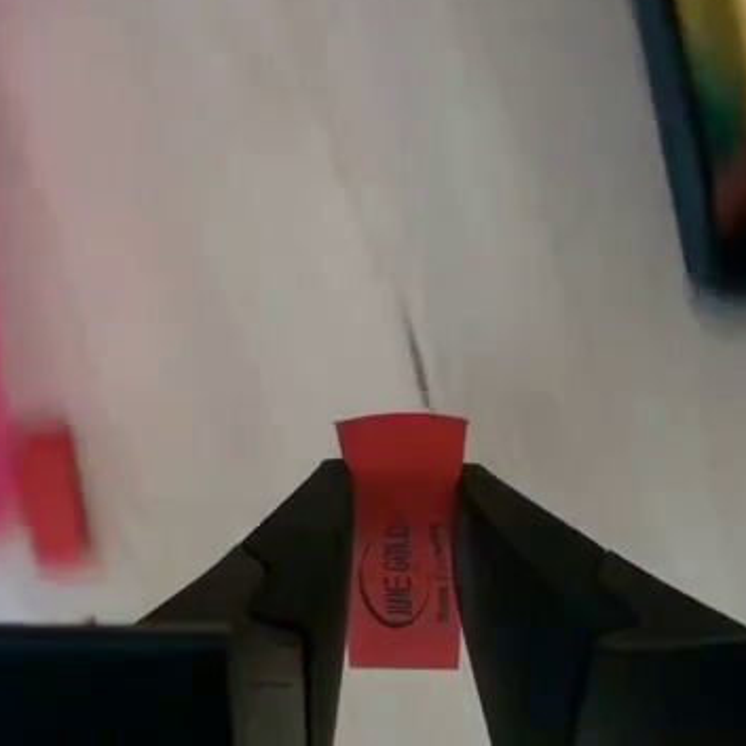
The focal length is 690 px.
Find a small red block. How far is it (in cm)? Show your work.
Position in the image: (404, 539)
Edges: (401, 413), (401, 668)
Size in pixels = 668 − 413 = 255 px
Actual size ≈ 4.1 cm
Distance from the camera = focal length × actual size / size in pixels = 690 × 4.1 / 255 = 11.1 cm
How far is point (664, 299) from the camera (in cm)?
17.2
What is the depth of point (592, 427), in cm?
18.0
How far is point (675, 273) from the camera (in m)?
0.171
